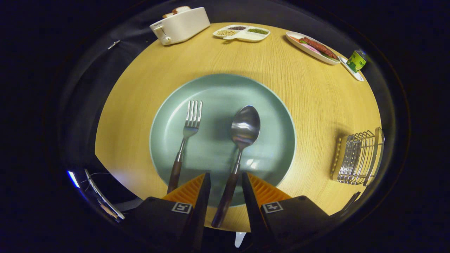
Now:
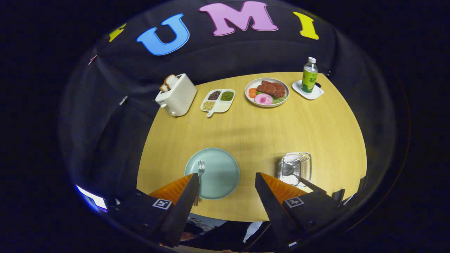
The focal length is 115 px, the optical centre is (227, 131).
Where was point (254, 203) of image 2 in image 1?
hidden
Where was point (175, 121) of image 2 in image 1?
[165, 50]
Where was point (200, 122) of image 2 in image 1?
[207, 47]
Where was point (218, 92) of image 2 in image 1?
[243, 27]
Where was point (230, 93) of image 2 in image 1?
[262, 30]
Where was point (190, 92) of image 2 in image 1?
[203, 21]
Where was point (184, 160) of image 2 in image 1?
[158, 103]
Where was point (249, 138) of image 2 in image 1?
[300, 82]
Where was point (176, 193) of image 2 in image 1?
on the gripper
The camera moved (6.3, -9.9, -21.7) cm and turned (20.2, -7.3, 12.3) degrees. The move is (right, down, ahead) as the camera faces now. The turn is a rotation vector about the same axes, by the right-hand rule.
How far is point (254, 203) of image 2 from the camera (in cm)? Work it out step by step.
In image 1: hidden, so can't triangulate
Estimated depth ≈ 27.0 cm
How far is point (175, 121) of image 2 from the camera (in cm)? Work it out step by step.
In image 1: (165, 50)
Lens distortion: too large to triangulate
Estimated depth ≈ 58.4 cm
